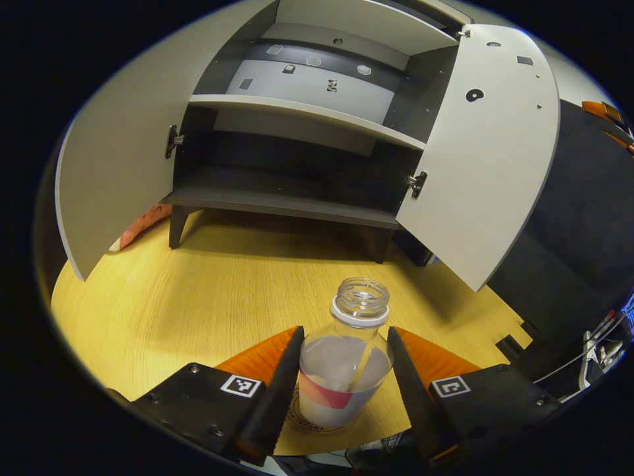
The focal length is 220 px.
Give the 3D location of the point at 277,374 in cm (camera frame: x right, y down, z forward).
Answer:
(-2.3, 7.6, 8.3)

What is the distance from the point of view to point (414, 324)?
0.30m

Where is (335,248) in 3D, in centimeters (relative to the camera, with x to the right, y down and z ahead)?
(4.1, 2.7, 46.6)

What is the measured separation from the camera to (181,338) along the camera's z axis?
0.665 ft

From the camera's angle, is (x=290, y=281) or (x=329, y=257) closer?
(x=290, y=281)

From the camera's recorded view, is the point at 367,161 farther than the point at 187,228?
Yes

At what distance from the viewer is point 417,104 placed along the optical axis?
1.259ft

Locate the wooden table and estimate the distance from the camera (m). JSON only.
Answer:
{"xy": [203, 297], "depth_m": 0.273}

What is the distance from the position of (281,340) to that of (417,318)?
286 mm

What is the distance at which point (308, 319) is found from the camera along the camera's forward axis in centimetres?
28.3

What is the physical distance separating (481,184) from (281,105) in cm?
32.4

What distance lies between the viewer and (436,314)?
32.7 cm

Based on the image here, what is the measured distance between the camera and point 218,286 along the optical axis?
301mm

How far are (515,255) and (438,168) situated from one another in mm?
825

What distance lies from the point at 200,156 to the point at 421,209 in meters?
0.54

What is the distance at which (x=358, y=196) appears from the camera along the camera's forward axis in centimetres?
48.6

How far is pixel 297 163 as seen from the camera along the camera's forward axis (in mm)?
555

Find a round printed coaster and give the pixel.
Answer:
[321, 428]

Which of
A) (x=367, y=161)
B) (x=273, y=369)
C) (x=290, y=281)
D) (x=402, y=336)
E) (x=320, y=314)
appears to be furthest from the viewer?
(x=367, y=161)
